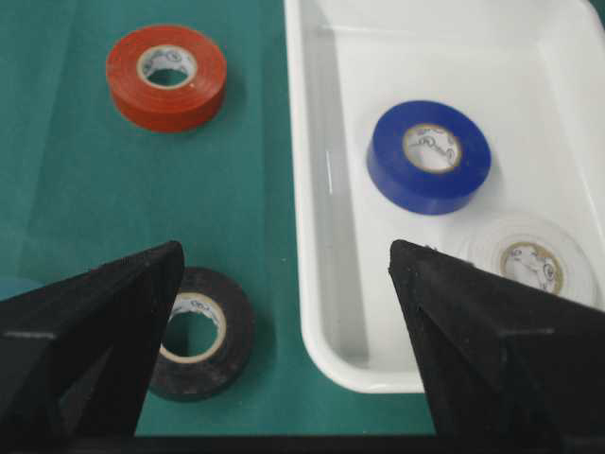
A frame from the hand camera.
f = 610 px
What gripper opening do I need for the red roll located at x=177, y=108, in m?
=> About 0.069 metres across.
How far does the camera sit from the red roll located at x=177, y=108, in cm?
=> The red roll located at x=177, y=108 sits about 35.9 centimetres away.
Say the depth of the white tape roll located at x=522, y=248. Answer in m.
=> About 0.344 metres from the camera.
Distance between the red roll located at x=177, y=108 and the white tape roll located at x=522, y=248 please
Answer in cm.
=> My estimate is 21.3 centimetres.
